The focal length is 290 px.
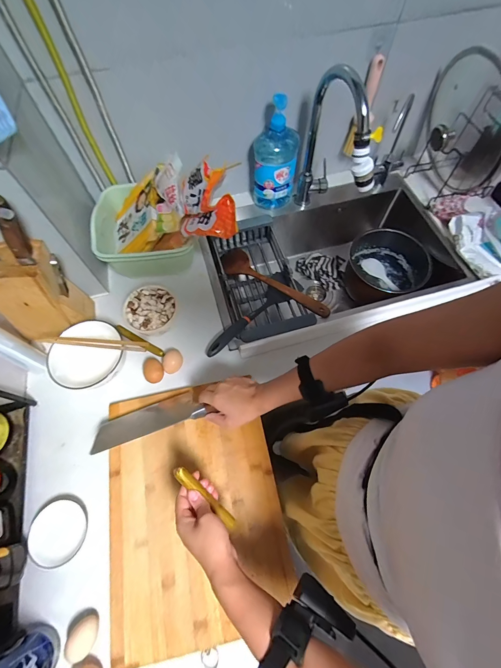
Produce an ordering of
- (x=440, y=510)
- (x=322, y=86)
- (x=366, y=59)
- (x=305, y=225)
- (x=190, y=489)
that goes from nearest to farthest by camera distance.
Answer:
(x=440, y=510) → (x=190, y=489) → (x=322, y=86) → (x=366, y=59) → (x=305, y=225)

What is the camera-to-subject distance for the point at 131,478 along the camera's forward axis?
55.4cm

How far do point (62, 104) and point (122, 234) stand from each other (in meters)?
0.26

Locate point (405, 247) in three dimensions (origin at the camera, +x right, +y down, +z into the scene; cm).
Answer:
(48.5, -27.0, 91.5)

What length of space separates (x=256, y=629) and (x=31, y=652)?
37.5 centimetres

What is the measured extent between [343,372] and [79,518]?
538 millimetres

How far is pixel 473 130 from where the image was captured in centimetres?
75.1

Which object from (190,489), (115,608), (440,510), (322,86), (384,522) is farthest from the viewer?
(322,86)

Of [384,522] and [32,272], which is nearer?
[384,522]

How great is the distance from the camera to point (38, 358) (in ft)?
2.09

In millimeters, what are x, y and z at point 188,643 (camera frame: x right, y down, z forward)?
(-97, 483, 458)

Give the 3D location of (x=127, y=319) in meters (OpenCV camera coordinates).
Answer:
(-0.272, -0.033, 0.649)

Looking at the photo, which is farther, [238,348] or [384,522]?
[238,348]

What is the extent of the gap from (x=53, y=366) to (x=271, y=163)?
2.248ft

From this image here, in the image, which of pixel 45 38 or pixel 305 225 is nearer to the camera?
pixel 45 38

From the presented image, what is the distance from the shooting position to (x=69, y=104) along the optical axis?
0.59 meters

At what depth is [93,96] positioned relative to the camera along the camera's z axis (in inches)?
23.15

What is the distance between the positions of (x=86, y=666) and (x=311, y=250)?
110.5 cm

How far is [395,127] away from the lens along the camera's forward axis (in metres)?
0.73

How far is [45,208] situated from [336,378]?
809 millimetres

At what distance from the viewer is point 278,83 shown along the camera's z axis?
2.763 ft

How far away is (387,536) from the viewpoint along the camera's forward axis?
30.1 cm

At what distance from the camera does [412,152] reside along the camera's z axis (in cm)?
101.0
